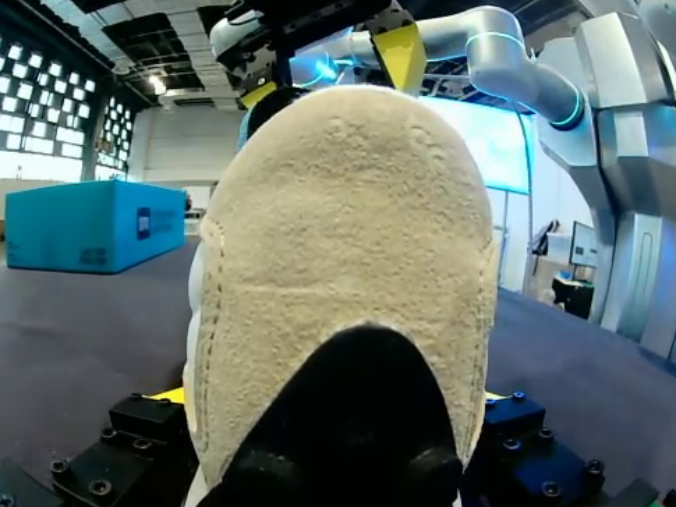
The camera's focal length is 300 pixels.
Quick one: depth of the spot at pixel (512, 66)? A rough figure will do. The spot at pixel (512, 66) has a depth from the camera of 38 cm.
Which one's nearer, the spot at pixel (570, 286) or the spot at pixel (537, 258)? Of the two, the spot at pixel (570, 286) and the spot at pixel (537, 258), the one nearest the camera is the spot at pixel (570, 286).
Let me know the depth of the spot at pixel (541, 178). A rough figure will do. Relative to the camera, the spot at pixel (541, 178) sits at a depth of 263 cm.
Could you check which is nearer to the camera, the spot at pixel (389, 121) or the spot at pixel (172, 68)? In the depth comparison of the spot at pixel (389, 121) and the spot at pixel (172, 68), the closer one is the spot at pixel (389, 121).
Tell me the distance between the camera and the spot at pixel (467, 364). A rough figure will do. Looking through the camera, the spot at pixel (467, 364) is about 5 cm away.
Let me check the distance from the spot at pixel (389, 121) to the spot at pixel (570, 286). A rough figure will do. Going straight from the spot at pixel (389, 121) to the spot at pixel (570, 286) covers 260 cm.
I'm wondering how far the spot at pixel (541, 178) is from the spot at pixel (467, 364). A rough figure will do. Taking depth into account, the spot at pixel (467, 364) and the spot at pixel (541, 178) are 352 cm apart.
